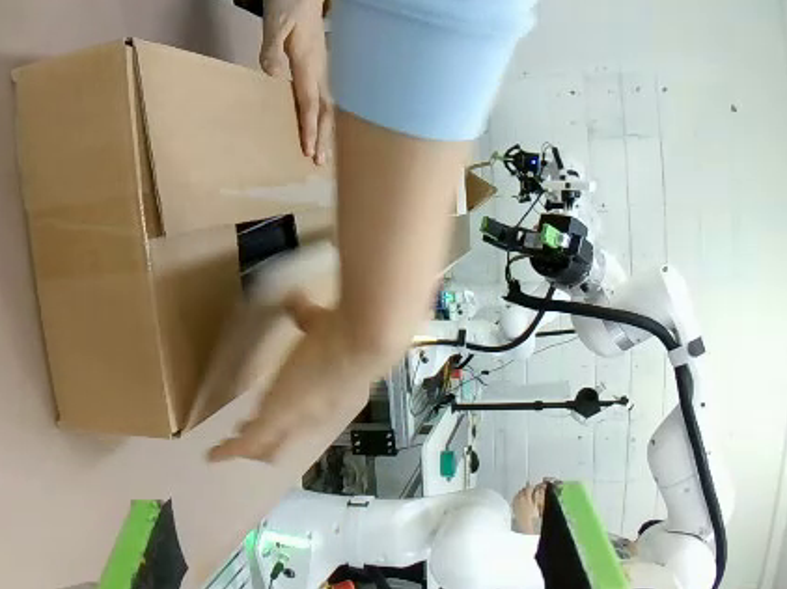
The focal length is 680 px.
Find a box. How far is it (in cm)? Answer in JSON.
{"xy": [153, 146], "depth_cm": 39.0}
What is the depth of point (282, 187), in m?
0.584
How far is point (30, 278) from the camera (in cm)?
43.5
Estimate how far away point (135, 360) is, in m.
0.416
